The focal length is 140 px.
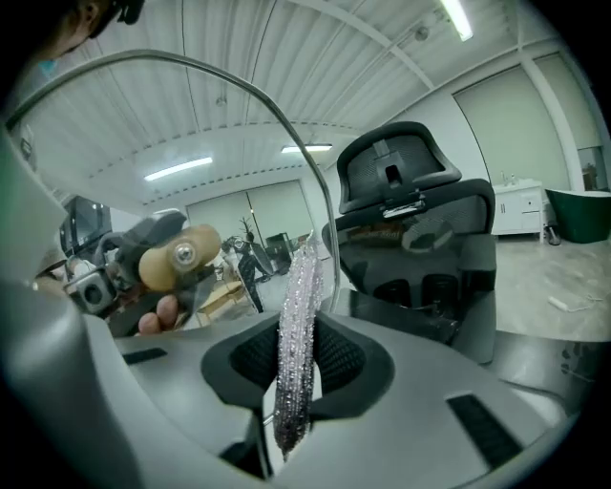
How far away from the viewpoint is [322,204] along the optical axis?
4.534 m

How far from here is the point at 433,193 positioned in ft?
0.787

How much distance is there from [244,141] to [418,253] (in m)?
3.069

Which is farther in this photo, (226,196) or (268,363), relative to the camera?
(226,196)

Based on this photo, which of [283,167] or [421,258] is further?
[283,167]

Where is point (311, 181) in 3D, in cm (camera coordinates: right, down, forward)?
(24.4, -190.0, 444.2)

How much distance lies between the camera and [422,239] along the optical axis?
1.028ft

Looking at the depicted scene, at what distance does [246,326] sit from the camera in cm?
7.4

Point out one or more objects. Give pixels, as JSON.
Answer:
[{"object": "knob", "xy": [178, 255]}]

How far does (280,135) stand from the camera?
2175 millimetres

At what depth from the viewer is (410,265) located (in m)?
0.376

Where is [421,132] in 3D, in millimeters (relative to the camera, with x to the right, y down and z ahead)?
(290, -269, 245)

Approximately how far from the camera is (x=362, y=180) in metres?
0.360

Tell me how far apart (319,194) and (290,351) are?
185.94 inches

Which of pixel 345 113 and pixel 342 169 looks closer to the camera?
pixel 342 169

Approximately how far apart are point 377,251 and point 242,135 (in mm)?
2570

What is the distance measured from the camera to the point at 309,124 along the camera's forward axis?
233.6 centimetres

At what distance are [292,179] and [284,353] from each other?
4.649 m
